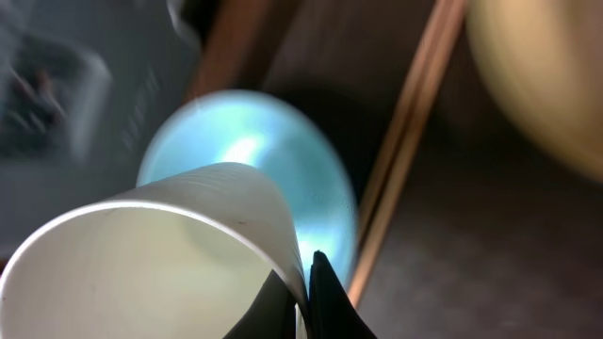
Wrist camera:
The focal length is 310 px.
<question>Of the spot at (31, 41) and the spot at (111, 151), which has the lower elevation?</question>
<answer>spot at (111, 151)</answer>
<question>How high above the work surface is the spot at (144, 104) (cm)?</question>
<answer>2.9</answer>
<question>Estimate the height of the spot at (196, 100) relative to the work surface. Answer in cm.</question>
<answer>0.0</answer>
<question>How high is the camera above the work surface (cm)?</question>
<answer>17.5</answer>
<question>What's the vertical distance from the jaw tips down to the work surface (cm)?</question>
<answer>8.7</answer>
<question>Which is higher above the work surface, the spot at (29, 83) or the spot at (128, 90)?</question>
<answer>spot at (29, 83)</answer>
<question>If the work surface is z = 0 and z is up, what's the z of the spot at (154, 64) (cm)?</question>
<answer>3.2</answer>
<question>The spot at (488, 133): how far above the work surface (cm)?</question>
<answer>0.0</answer>
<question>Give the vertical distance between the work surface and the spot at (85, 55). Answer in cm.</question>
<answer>6.9</answer>
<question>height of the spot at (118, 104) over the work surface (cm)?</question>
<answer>4.5</answer>
